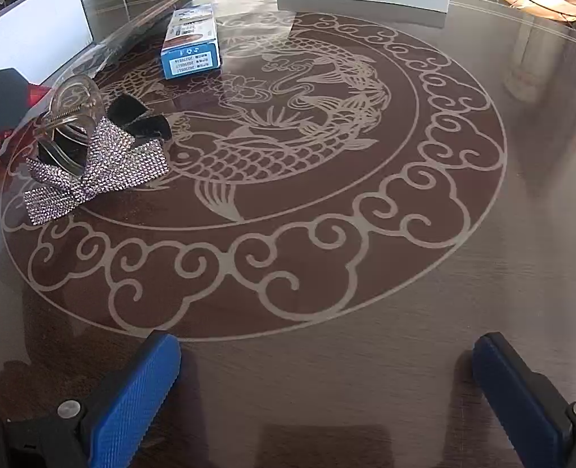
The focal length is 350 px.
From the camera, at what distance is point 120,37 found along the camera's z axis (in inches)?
9.81

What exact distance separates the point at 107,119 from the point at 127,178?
0.033m

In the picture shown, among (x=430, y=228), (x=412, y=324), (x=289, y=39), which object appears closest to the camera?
(x=412, y=324)

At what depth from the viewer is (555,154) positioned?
16.2 cm

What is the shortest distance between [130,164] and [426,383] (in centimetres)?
16.5

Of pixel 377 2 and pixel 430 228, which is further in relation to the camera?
pixel 377 2

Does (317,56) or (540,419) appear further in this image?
(317,56)

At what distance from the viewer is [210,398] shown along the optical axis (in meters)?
0.107

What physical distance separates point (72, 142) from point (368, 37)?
24.1cm

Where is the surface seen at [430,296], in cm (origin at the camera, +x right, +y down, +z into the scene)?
(5.3, 2.4, 12.1)

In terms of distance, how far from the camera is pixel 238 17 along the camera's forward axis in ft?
1.031

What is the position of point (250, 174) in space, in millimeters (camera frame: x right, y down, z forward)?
(-19, -28, 166)

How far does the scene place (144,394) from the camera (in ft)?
0.279

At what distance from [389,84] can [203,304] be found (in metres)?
0.179

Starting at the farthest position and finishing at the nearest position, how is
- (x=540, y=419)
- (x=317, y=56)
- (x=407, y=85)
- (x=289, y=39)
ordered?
(x=289, y=39) > (x=317, y=56) > (x=407, y=85) > (x=540, y=419)

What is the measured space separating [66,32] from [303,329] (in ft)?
1.377

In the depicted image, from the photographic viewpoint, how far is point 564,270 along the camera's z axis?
11.9 centimetres

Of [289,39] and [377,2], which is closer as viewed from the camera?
[289,39]

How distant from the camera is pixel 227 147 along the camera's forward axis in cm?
18.0

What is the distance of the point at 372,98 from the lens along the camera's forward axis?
0.652 ft

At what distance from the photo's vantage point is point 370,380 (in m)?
0.106

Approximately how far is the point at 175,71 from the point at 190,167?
9.8 cm

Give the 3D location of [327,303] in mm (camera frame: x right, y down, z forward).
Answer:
(14, 25, 124)
